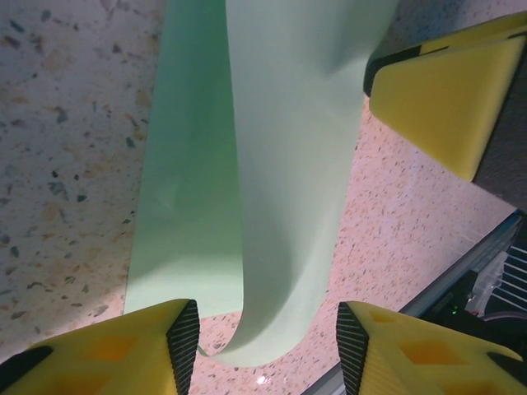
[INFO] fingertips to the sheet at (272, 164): 0.1 centimeters right, 2.8 centimeters up and 4.7 centimeters forward
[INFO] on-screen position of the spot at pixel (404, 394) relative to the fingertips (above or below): below
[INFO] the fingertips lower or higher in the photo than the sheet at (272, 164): lower
